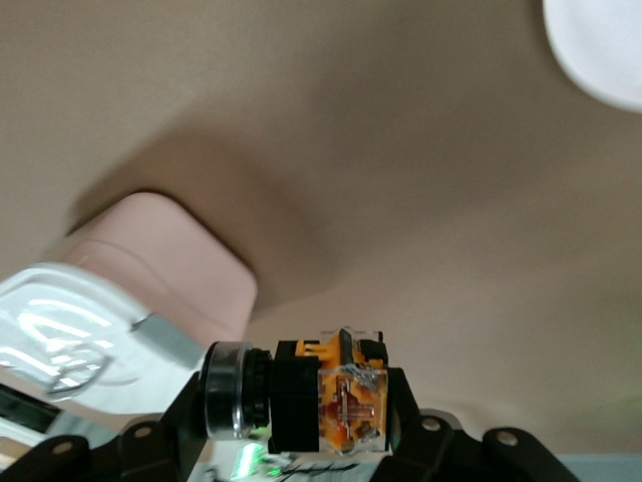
Input: Is distance camera to the switch seen at (326,390) smaller than 70 mm? Write 1 for yes and 0 for no.
Output: 0
Input: quick check: point (189,62) or point (365,384) closer to cam? Tell me briefly.
Output: Point (365,384) is closer to the camera.
Input: Tell me how far into the scene point (291,425) sits, measured from the camera. (in millimetres) Tell me briefly.
Output: 131 mm, roughly.
Input: the camera and point (516,233) more than 700 mm apart? Write 1 for yes and 0 for no.
Output: 0
Input: quick check: point (46,276) or point (609,424) closer to cam? Tell me briefly.
Output: Point (46,276) is nearer.
Input: How far does the camera sit from point (82,257) in millimetres? Tell me briefly.
Output: I'd say 326 mm.
Input: how far is point (609,424) from point (516,233) in real life
(in millimetres) Tell me briefly.
Output: My estimate is 417 mm.
Input: Measure how far point (291,425) and the switch seen at (326,390) are from each other. (in millimetres) Tell me briefly.
Output: Looks like 17 mm.
